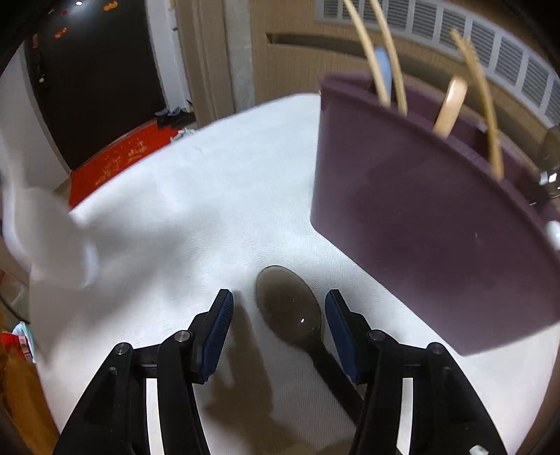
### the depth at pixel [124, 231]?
Looks like 16.1 cm.

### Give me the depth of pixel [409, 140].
It's about 6.5 cm away.

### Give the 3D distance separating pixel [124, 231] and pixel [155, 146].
Roughly 138.6 cm.

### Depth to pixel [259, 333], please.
Around 11.8 cm.

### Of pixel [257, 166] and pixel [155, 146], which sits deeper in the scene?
Looks like pixel [155, 146].

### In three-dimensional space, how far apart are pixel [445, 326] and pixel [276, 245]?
Just about 13.2 cm.

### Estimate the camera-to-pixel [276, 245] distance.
Around 15.1 cm.

